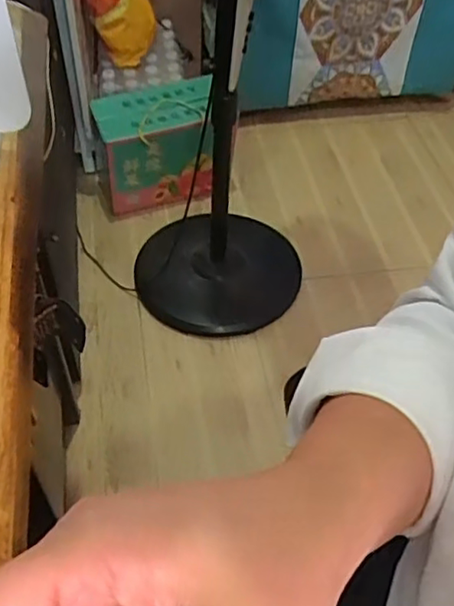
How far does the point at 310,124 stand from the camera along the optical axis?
1.78 m

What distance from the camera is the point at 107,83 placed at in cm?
151.4

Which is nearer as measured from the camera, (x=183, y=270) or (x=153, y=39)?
(x=183, y=270)

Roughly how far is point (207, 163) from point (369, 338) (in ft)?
4.16

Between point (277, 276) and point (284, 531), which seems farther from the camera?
point (277, 276)

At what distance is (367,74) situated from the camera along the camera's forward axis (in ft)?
5.73

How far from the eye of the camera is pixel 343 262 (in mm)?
1482

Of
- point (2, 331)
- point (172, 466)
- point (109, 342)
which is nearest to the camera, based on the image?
point (2, 331)

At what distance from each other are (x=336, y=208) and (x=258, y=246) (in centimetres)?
26.2

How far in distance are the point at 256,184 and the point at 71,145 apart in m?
0.48

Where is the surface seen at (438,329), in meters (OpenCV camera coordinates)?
(0.103, 0.014, 0.319)

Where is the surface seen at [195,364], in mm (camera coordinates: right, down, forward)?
(-69, 132, 1288)

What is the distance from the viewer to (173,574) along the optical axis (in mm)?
159

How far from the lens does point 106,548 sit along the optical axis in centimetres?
15.7

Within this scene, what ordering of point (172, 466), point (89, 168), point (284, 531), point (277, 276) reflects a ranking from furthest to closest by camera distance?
point (89, 168), point (277, 276), point (172, 466), point (284, 531)

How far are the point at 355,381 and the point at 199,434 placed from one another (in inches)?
37.16

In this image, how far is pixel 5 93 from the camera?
0.47 m

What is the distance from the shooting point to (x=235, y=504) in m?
0.18

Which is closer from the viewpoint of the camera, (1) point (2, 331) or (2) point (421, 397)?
(2) point (421, 397)

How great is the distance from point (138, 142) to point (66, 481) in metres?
0.75

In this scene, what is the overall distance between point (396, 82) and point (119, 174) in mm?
854

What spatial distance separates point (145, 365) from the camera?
1.27 metres

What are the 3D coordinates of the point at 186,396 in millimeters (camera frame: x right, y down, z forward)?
(-85, 193, 1242)
